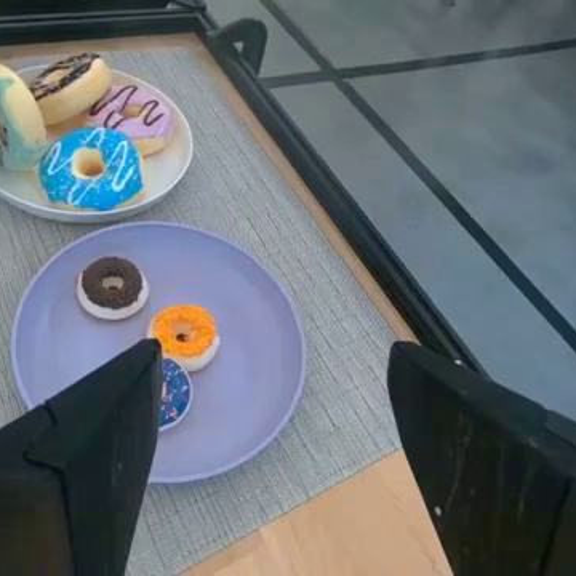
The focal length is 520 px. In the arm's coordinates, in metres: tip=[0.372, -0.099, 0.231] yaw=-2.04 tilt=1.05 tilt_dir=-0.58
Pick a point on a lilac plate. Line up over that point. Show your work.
Lilac plate: at (260, 376)
Where the gripper would land: below the picture
Error right in the picture: about 0.057 m
Error up in the picture: about 0.132 m
Picture right, in the arm's axes = (cos(yaw), sin(yaw)) = (cos(-2.04), sin(-2.04)) = (-0.452, -0.892)
Picture up, in the arm's axes = (-sin(yaw), cos(yaw)) = (0.892, -0.452)
Move = error right * picture right + error up * picture up = 0.057 * (-0.452, -0.892) + 0.132 * (0.892, -0.452) = (0.092, -0.111) m
Target = tip + move = (0.372, -0.099) + (0.092, -0.111) = (0.464, -0.210) m
Distance to move = sqrt(0.092^2 + (-0.111)^2) = 0.144 m
Lined up to begin with (within 0.02 m)? 0.144 >= 0.02, so no
